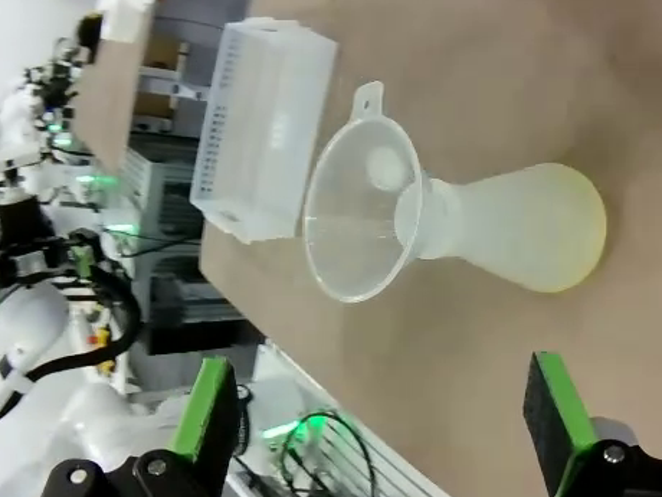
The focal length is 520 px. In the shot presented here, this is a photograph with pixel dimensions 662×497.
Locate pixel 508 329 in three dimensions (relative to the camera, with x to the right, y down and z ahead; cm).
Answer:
(15.6, 7.2, 43.8)

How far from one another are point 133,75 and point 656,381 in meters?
1.583

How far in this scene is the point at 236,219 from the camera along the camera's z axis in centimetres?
74.1

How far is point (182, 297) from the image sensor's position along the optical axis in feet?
6.616

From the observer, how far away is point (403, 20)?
21.46 inches

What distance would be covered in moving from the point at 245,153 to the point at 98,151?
4.115 ft

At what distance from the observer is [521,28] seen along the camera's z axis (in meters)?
0.424

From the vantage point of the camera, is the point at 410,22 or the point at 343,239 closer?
the point at 343,239

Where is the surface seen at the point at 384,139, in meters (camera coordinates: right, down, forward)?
(0.029, -0.059, 0.275)

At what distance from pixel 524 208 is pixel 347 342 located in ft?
1.118

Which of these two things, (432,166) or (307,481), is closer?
(432,166)

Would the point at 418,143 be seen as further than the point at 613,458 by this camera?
Yes

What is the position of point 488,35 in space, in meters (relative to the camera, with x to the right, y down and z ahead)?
(0.149, -0.204, 0.454)

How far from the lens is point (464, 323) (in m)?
0.477

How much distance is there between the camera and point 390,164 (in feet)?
0.947

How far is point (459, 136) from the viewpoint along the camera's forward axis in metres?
0.485

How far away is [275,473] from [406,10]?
0.781m

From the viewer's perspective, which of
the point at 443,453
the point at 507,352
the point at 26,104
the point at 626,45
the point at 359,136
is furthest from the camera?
the point at 26,104

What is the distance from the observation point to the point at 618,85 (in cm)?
35.3

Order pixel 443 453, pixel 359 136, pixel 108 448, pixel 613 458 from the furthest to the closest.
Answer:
pixel 108 448, pixel 443 453, pixel 359 136, pixel 613 458

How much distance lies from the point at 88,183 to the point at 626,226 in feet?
7.987

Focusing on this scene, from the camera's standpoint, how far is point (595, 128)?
372 mm

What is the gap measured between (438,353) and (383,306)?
0.297 ft
